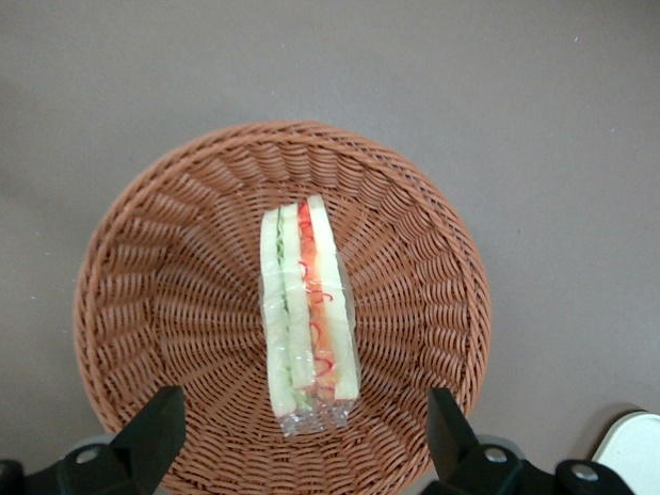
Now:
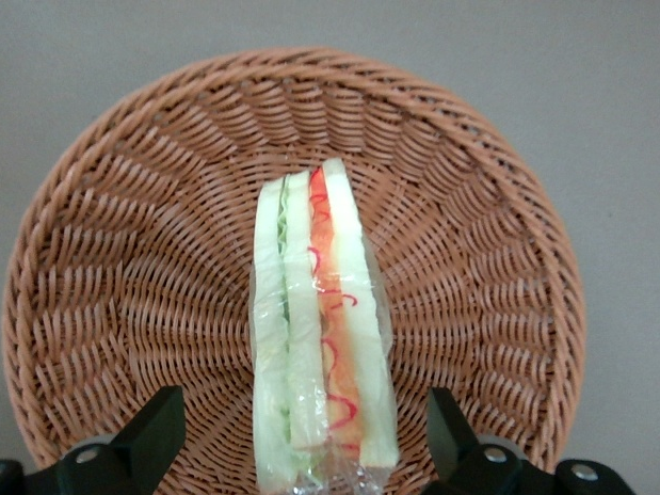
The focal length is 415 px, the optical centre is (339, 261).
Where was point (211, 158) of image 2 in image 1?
[224, 192]
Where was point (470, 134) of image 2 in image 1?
[411, 182]
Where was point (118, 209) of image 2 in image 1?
[156, 231]
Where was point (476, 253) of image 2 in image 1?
[419, 261]
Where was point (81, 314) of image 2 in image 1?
[127, 309]
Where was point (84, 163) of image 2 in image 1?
[137, 201]
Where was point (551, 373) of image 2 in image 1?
[468, 346]
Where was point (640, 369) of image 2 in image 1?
[542, 344]
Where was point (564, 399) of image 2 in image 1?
[477, 364]
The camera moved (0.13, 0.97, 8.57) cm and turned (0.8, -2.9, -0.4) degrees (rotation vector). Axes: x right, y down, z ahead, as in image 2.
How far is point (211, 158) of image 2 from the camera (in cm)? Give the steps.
In image 1: (224, 192)
Lens distortion: small
With the camera's turn undone = (224, 192) rotated by (-0.8, 2.9, 0.4) degrees = (247, 198)
Shift in y = 198 - 158 = 40 px
Pixels from centre = 198 - 261 = -63 px
Depth = (focal length · move down - pixels from centre · move ahead) / shift = (415 · 0.97 - (-63) · 8.57) / 40 = (402.55 - (-539.91)) / 40 = 942.46 / 40 = 23.6 cm
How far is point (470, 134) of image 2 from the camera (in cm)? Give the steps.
In image 1: (411, 182)
Lens distortion: small
With the camera's turn undone = (411, 182) rotated by (-0.8, 2.9, 0.4) degrees = (433, 188)
Shift in y = 188 - 134 = 54 px
Pixels from centre = 188 - 261 = -73 px
Depth = (focal length · move down - pixels from centre · move ahead) / shift = (415 · 0.97 - (-73) · 8.57) / 54 = (402.55 - (-625.61)) / 54 = 1028.16 / 54 = 19.0 cm
